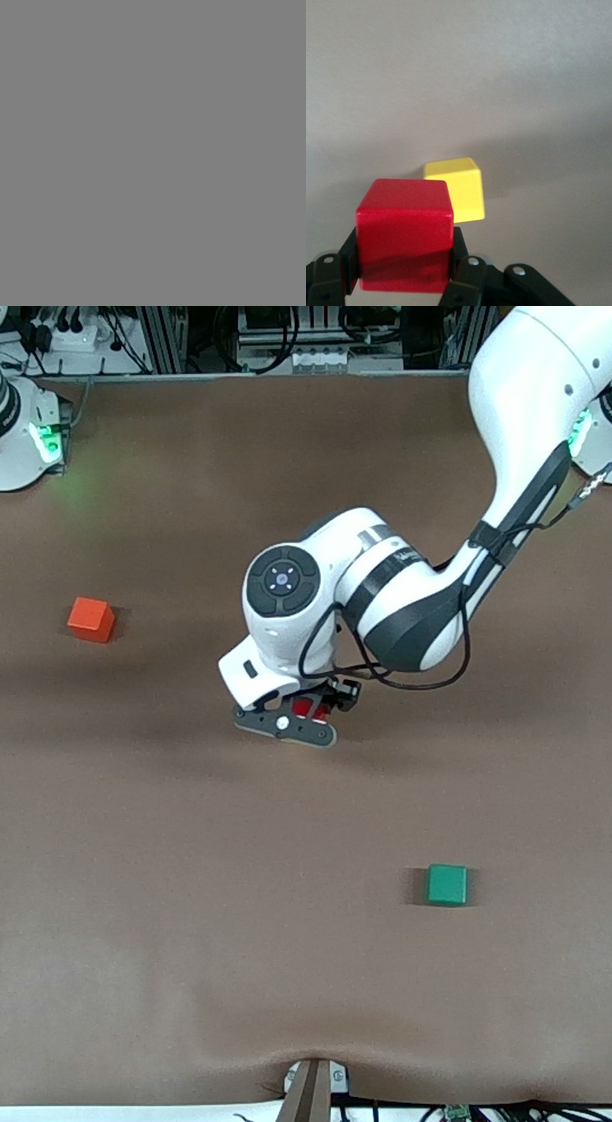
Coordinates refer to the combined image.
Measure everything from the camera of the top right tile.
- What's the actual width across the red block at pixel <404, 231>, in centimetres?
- 4.9 cm
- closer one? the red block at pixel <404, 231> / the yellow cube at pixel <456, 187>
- The red block
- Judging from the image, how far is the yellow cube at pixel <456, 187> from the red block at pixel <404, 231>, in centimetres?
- 10.8 cm
